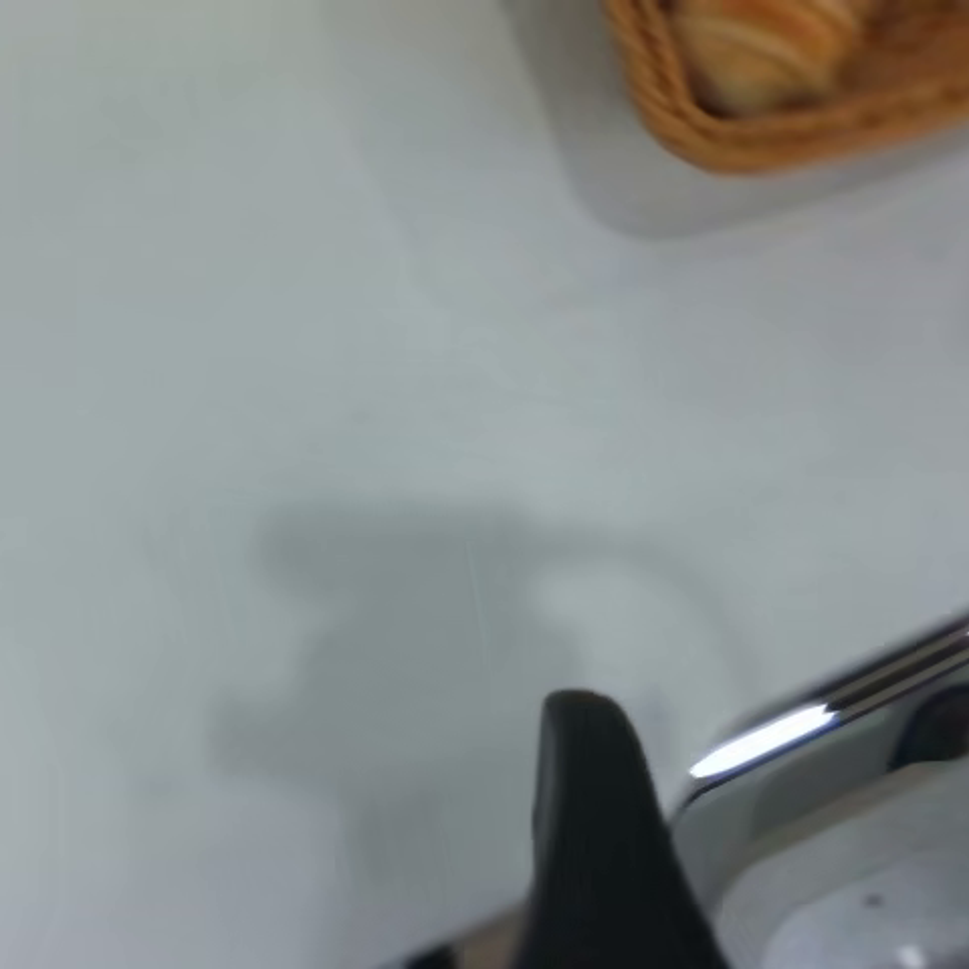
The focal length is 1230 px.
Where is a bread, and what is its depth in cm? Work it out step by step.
Pixel: (770, 41)
Edge pixels: (687, 58), (846, 58)
Span in the image = 846 - 687 = 159 px
Physical span ≈ 5.4 cm
Distance = focal length · physical span / span in the image = 1230 · 5.4 / 159 = 41.8 cm
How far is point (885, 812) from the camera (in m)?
0.425
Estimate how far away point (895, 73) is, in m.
0.414
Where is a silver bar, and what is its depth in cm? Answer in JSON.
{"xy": [824, 697], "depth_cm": 44.6}
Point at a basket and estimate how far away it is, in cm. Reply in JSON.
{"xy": [778, 142], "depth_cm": 38.6}
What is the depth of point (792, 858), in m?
0.431
